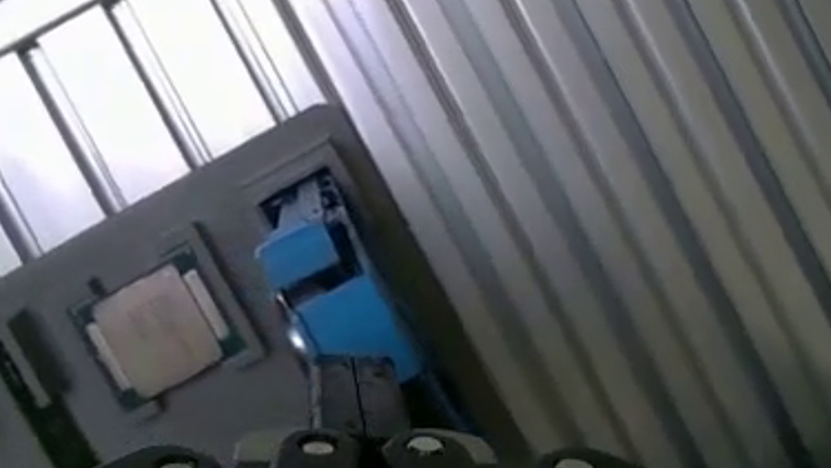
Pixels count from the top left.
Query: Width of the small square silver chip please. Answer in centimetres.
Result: 4.2 cm
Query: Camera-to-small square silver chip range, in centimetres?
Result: 33.4 cm
